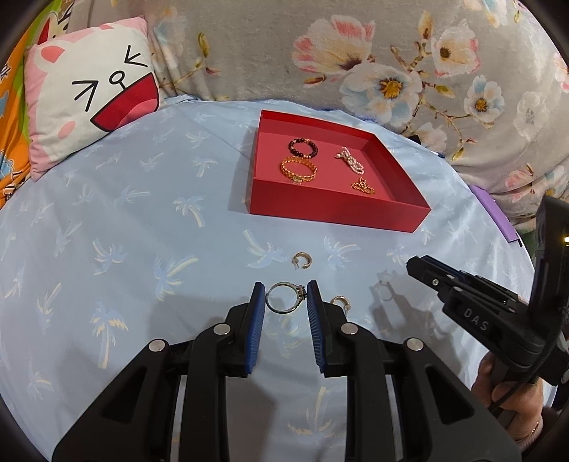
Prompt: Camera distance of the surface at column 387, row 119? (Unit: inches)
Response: Roughly 20.3 in from the viewpoint.

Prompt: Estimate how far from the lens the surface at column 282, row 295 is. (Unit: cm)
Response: About 18.6 cm.

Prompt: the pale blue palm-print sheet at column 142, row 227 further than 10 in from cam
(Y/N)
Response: N

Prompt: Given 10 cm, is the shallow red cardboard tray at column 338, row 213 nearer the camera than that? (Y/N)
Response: N

